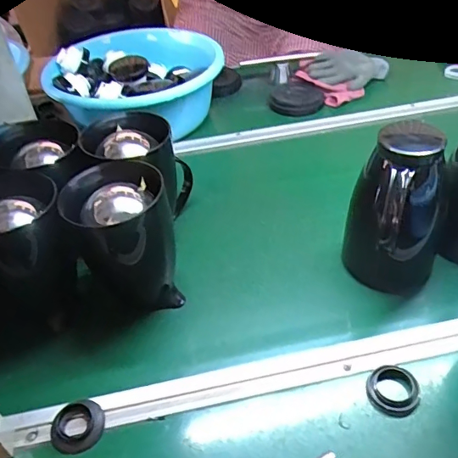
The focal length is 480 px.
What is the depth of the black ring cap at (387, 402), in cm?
55.1
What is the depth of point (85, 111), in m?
0.915
